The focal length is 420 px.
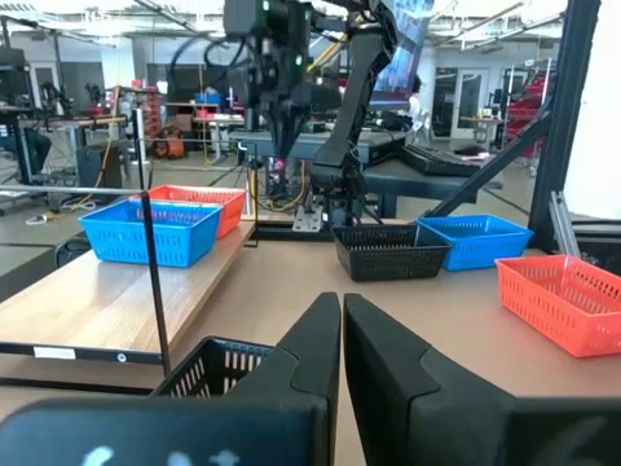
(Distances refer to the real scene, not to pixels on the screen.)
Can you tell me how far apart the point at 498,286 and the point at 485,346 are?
0.17 metres

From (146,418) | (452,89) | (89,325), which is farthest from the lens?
(452,89)

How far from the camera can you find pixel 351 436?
1.055 ft

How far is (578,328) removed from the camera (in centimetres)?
44.9

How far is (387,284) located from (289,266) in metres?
0.16

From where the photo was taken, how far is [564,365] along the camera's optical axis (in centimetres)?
43.9

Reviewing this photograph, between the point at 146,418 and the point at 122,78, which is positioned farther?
the point at 122,78

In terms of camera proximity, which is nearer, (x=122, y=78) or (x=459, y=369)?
(x=459, y=369)

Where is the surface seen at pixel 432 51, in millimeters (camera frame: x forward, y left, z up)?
(3374, -978, 1457)

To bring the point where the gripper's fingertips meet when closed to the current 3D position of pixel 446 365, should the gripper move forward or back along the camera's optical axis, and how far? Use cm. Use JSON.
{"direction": "back", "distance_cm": 4.3}

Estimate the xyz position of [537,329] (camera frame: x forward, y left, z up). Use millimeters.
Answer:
(508, -275, -117)

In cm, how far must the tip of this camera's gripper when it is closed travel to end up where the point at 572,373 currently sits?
42.9

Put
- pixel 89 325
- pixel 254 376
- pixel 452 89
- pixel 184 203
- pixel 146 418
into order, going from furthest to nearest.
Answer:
pixel 452 89 > pixel 184 203 > pixel 89 325 > pixel 254 376 > pixel 146 418

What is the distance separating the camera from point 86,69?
363.8cm

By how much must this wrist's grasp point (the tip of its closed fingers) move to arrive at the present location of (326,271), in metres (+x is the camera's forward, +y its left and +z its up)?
(0.549, -0.016, -0.040)

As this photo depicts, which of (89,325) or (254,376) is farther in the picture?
(89,325)

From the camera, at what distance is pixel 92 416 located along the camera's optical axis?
3.4 cm

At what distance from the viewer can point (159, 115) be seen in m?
3.68

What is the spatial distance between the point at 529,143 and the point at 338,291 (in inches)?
17.97

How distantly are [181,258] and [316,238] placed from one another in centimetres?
30.2

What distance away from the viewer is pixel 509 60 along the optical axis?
11.164 feet

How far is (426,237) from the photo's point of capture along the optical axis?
0.71 m

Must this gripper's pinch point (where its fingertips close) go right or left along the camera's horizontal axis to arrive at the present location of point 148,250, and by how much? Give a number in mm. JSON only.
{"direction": "left", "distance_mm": 159}

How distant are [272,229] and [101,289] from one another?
37.5 cm

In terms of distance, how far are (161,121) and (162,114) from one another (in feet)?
0.20

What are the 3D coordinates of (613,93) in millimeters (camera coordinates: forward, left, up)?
(709, -511, 234)

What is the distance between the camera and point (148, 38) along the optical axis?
11.782 feet
